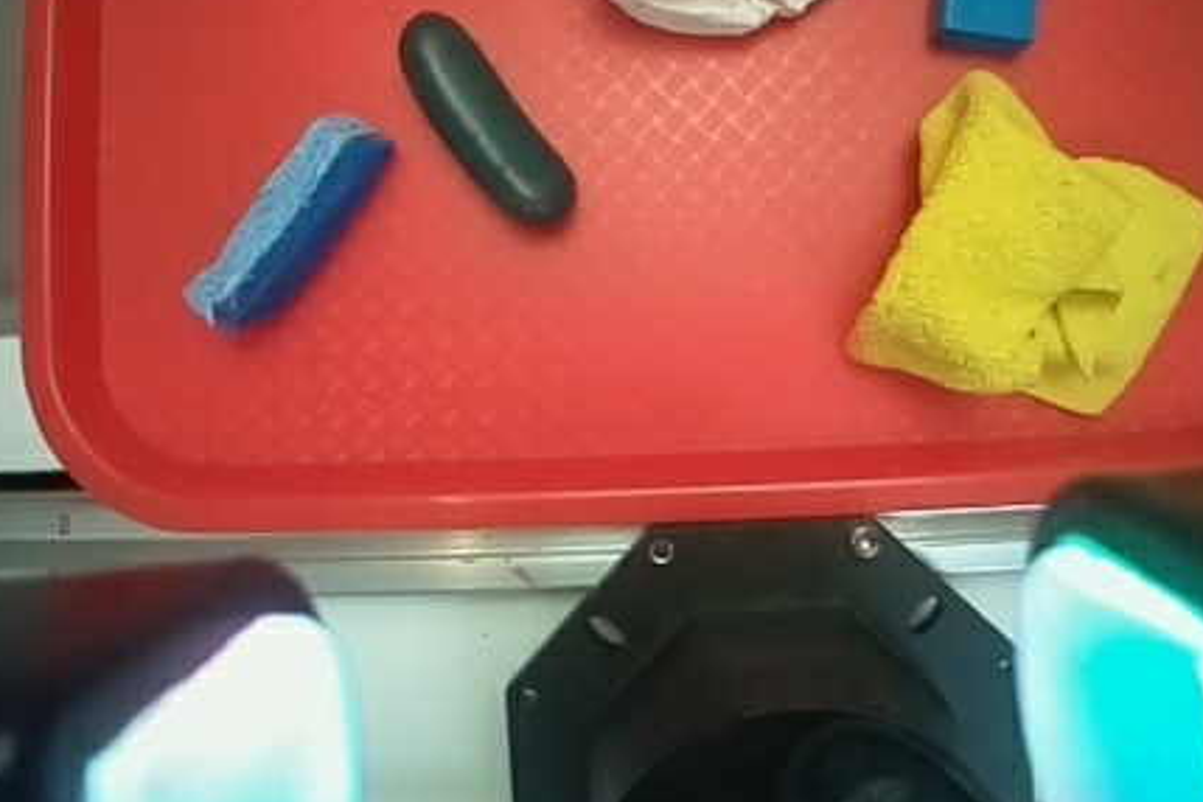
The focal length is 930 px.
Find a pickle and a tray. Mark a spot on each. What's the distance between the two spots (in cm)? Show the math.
Pickle: pixel (486, 116), depth ≈ 27.3 cm
Tray: pixel (688, 416), depth ≈ 28.6 cm
Gap in the image plane ≈ 10.8 cm
Depth gap = 28.6 - 27.3 = 1.3 cm
Total distance = √(gap in the image plane² + depth gap²) = √(10.8² + 1.3²) = 10.9 cm
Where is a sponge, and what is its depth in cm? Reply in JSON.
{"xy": [290, 220], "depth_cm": 26.0}
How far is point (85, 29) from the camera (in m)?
0.286
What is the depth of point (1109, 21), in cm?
30.0
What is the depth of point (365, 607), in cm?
27.9
